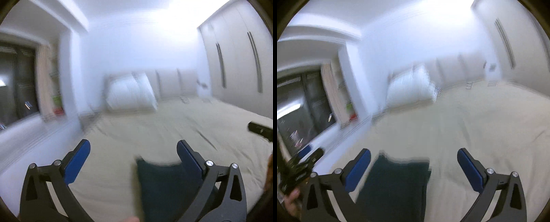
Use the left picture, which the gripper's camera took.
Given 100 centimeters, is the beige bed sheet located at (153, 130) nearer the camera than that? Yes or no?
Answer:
yes
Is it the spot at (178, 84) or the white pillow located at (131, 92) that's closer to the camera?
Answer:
the white pillow located at (131, 92)
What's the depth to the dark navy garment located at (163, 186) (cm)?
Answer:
25.3 centimeters
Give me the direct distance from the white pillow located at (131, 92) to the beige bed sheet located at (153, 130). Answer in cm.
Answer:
61.0 centimeters
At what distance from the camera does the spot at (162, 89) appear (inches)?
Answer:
70.8 inches
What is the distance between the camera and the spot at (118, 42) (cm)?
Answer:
176.3 centimeters
